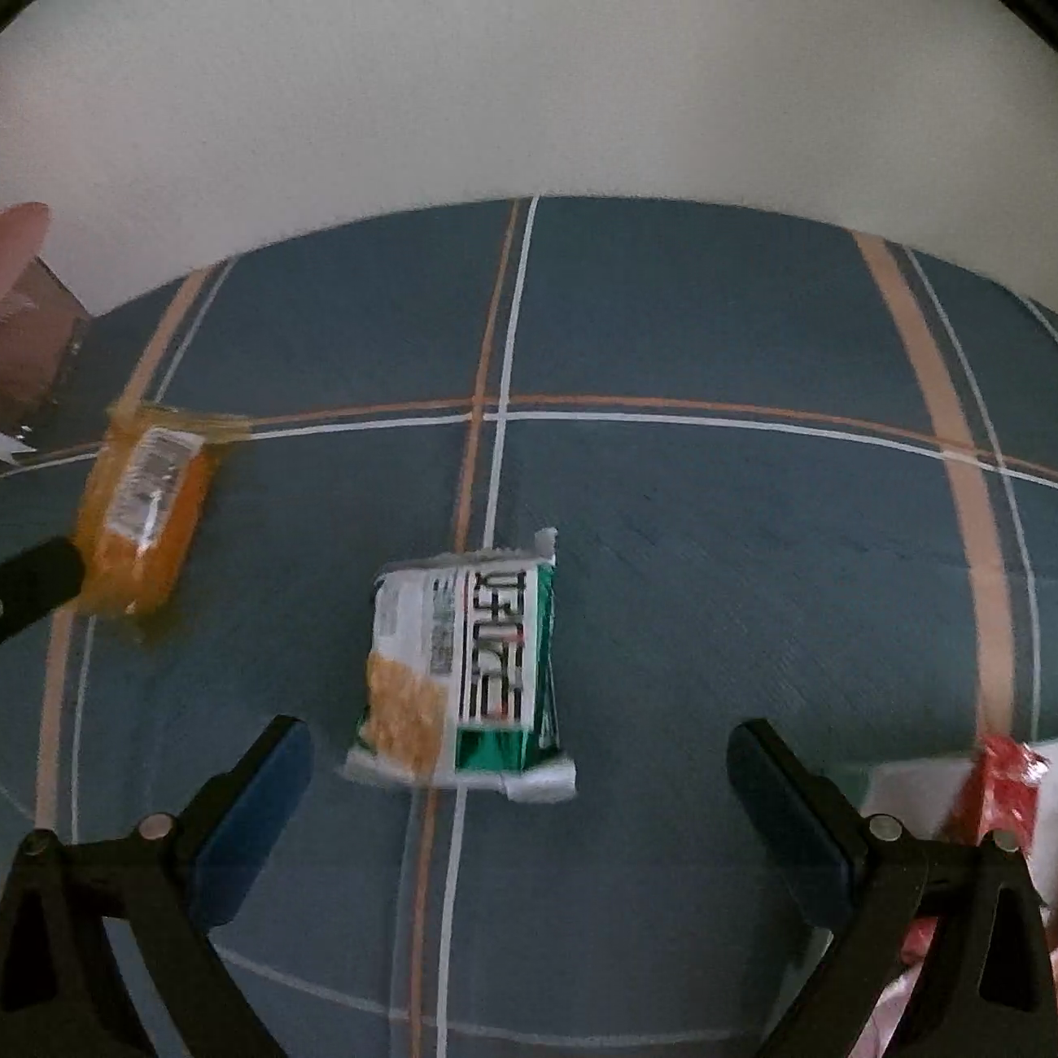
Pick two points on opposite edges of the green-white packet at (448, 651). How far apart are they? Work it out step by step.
True size ~ 6.4 cm
Endpoints: (441, 555), (460, 787)
Apparent size = sqrt((460 - 441)**2 + (787 - 555)**2) = 233 px
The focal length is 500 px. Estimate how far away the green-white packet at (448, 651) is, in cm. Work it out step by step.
Distance = focal length * true size / apparent size = 500 * 6.4 / 233 = 13.7 cm
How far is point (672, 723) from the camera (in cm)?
14.1
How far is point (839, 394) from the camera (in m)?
0.165
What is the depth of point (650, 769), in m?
0.138
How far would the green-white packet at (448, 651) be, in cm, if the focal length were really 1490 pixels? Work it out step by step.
Distance = focal length * true size / apparent size = 1490 * 6.4 / 233 = 40.9 cm
